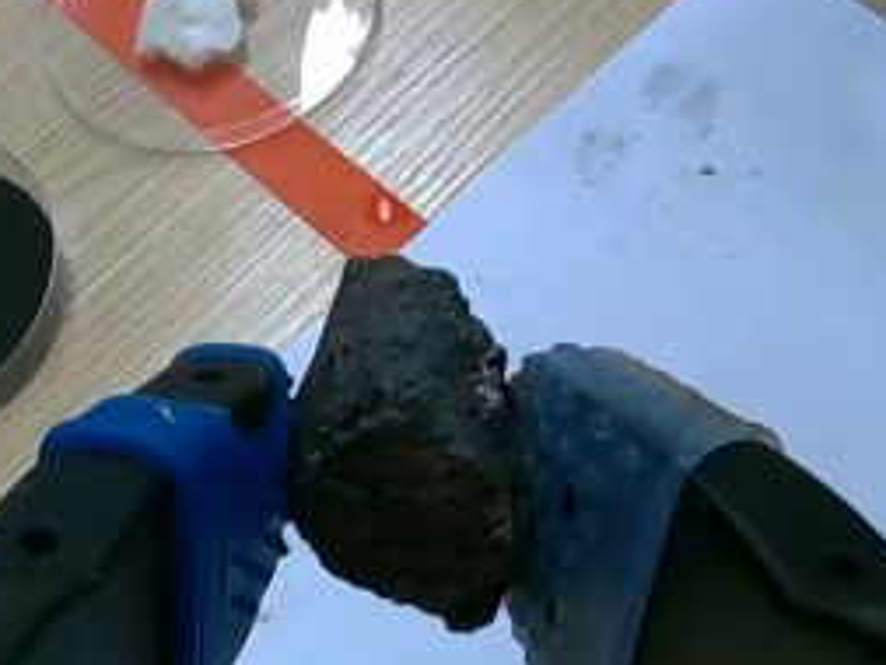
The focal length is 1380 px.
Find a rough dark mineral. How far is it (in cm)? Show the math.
Pixel: (397, 407)
Opposite edges: (397, 257), (406, 599)
Apparent size = √((406 − 397)² + (599 − 257)²) = 342 px
Real size ≈ 3.6 cm
Distance from the camera = focal length × real size / apparent size = 1380 × 3.6 / 342 = 14.5 cm
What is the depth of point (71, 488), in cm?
11.2
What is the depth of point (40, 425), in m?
0.330
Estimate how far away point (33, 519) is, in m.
0.107
